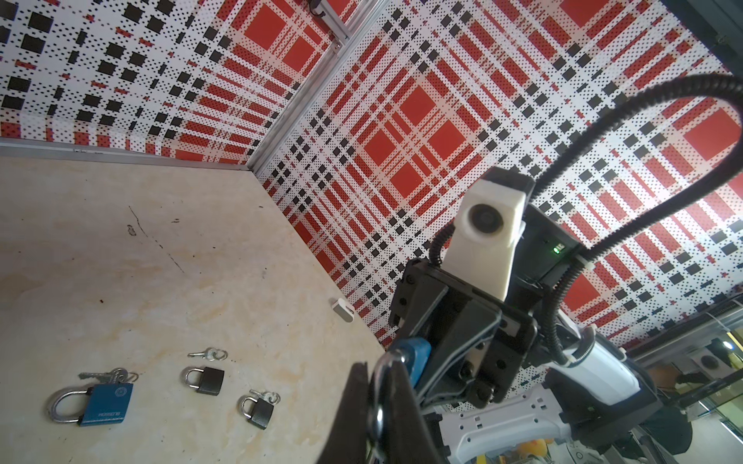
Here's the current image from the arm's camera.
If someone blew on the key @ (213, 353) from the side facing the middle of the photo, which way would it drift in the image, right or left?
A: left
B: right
A
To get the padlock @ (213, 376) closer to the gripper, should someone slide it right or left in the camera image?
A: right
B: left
A
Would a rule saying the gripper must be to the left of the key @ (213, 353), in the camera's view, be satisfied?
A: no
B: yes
A
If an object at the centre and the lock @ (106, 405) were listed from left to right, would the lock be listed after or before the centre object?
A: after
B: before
B
